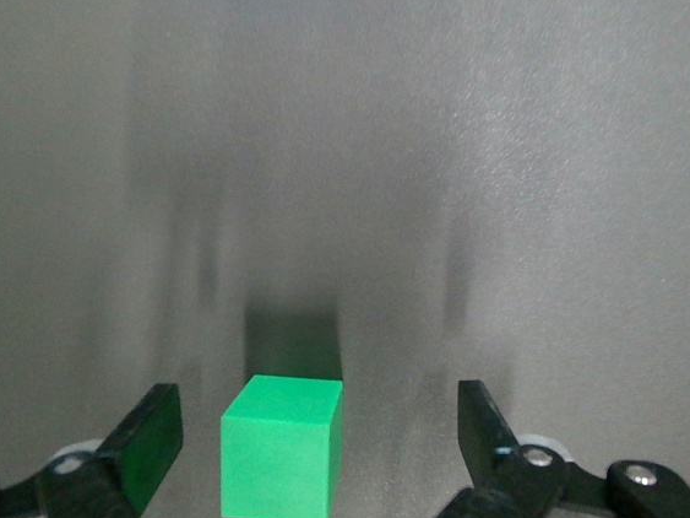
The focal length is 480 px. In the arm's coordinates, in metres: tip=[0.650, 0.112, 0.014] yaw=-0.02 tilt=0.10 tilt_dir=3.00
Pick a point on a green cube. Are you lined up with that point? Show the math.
Green cube: at (281, 446)
Where the gripper would land: (320, 413)
Gap right in the picture ≈ -0.009 m
Gap up in the picture ≈ -0.002 m
Picture right, in the arm's axes = (cos(yaw), sin(yaw)) = (cos(-0.02), sin(-0.02)) = (1.000, -0.020)
Picture up, in the arm's axes = (-sin(yaw), cos(yaw)) = (0.020, 1.000)
Move = gap right · picture right + gap up · picture up = -0.009 · (1.000, -0.020) + (-0.002) · (0.020, 1.000) = (-0.009, -0.002) m
Target = tip + move = (0.650, 0.112) + (-0.009, -0.002) = (0.641, 0.110) m
Length of the move = √((-0.009)² + (-0.002)²) = 0.009 m
Lined up (within 0.02 m)? 0.009 < 0.02, so yes
